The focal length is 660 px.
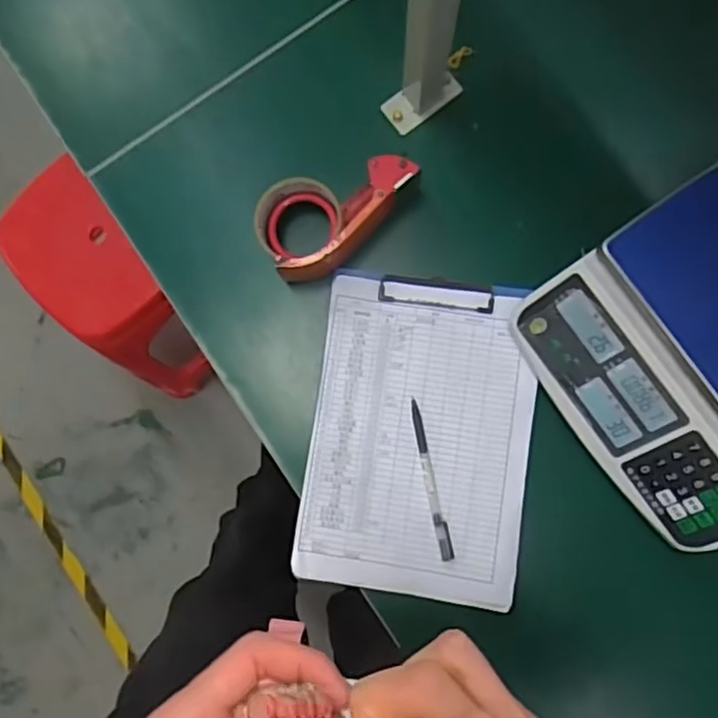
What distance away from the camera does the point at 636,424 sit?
594 mm

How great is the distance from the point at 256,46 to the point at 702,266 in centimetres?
50.6

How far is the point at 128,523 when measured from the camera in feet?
4.78

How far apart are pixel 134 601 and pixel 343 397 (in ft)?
3.38

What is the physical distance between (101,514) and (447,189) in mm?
1161

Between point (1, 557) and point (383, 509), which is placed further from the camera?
point (1, 557)

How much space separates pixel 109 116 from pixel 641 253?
0.56 meters

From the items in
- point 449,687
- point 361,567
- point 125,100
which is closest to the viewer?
point 449,687

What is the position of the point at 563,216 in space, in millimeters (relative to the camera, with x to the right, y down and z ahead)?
(208, -145, 671)

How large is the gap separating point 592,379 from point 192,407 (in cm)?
105.2

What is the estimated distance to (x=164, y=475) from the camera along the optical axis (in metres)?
1.46

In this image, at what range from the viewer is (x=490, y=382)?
0.66m

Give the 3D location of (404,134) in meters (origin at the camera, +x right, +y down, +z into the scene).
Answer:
(0.048, -0.237, 0.695)

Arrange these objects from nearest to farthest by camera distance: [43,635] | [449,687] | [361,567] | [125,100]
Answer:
1. [449,687]
2. [361,567]
3. [125,100]
4. [43,635]

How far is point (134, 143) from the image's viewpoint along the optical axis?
712 millimetres

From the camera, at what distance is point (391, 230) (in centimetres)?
68.3

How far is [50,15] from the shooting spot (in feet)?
2.37

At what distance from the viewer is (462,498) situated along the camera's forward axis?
65.1 centimetres

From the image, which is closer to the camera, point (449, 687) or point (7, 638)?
point (449, 687)

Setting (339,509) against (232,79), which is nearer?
(339,509)

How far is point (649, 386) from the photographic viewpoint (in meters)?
0.57

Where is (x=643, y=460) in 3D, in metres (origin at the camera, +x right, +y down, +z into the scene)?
(0.259, 0.093, 0.601)

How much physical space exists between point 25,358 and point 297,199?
1122mm
